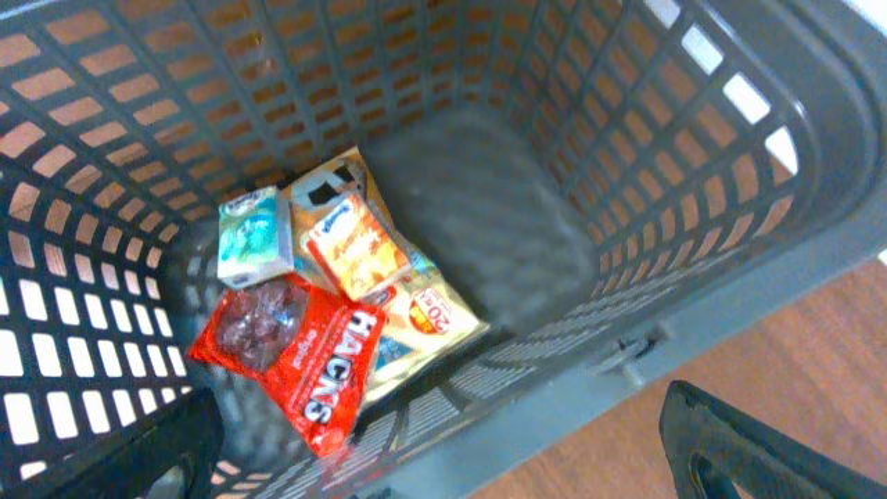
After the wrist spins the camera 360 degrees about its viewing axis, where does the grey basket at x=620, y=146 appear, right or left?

Right

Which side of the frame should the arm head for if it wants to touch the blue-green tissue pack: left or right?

Left

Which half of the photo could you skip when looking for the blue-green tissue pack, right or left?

Right

